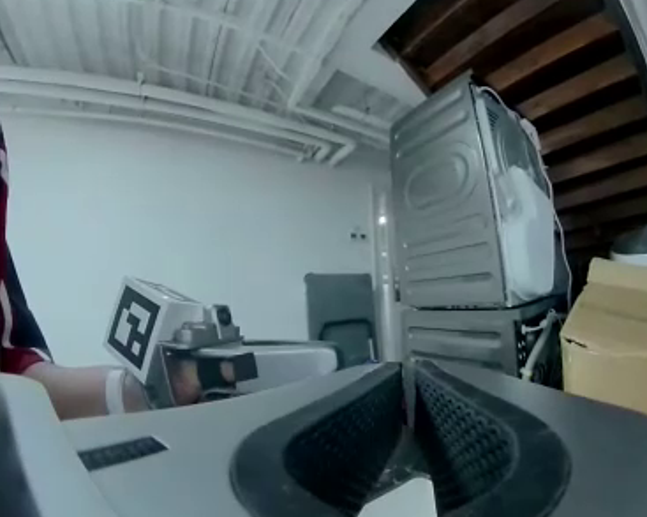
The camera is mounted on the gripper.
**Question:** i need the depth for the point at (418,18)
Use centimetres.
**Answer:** ~118.9 centimeters

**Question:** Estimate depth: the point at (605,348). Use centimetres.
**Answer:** ~23.2 centimeters

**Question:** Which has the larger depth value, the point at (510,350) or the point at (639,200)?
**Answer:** the point at (639,200)

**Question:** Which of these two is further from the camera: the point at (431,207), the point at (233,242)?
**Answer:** the point at (233,242)

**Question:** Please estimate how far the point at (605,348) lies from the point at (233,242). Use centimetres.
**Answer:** ~234.5 centimeters

